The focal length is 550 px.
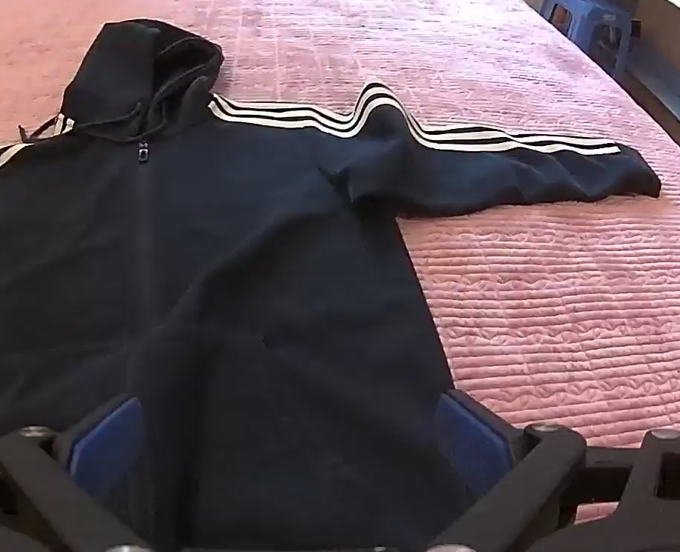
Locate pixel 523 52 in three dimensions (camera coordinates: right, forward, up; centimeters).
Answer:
(35.8, 93.9, 42.1)

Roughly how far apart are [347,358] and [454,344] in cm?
8.8

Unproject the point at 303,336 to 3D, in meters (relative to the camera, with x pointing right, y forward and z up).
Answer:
(-0.027, 0.413, -0.046)

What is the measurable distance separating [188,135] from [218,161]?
68 millimetres

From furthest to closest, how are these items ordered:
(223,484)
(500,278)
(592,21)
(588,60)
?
(592,21)
(588,60)
(500,278)
(223,484)

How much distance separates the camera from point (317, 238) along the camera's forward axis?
19.48 inches

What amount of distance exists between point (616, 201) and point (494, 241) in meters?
0.212

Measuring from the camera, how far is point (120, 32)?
70.1 cm

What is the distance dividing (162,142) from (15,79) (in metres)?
0.372

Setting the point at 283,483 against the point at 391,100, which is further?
the point at 391,100

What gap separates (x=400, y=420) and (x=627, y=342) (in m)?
0.233

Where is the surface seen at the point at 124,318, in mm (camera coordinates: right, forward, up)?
(-171, 409, -34)

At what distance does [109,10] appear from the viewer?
37.89 inches

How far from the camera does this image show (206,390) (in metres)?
0.368

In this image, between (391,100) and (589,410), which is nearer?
(589,410)

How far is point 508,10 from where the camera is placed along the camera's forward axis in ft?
3.778

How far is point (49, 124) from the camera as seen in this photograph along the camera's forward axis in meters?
0.623

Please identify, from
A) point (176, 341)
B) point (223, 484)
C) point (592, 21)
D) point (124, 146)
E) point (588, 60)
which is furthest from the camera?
point (592, 21)

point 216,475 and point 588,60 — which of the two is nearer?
point 216,475

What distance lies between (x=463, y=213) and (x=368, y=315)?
0.588ft

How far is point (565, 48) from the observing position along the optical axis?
100.6 cm

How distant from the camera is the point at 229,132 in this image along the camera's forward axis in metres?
0.623

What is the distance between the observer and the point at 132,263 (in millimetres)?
457
